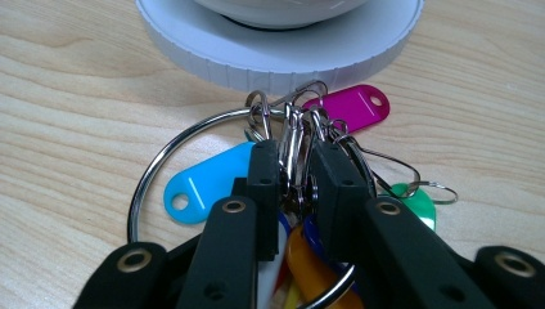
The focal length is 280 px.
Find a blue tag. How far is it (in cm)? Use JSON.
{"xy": [201, 183], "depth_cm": 11.1}
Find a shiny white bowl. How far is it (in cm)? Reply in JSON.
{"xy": [268, 14], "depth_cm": 11.1}
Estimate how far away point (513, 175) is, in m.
0.123
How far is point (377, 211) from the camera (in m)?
0.067
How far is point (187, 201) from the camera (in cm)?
11.2
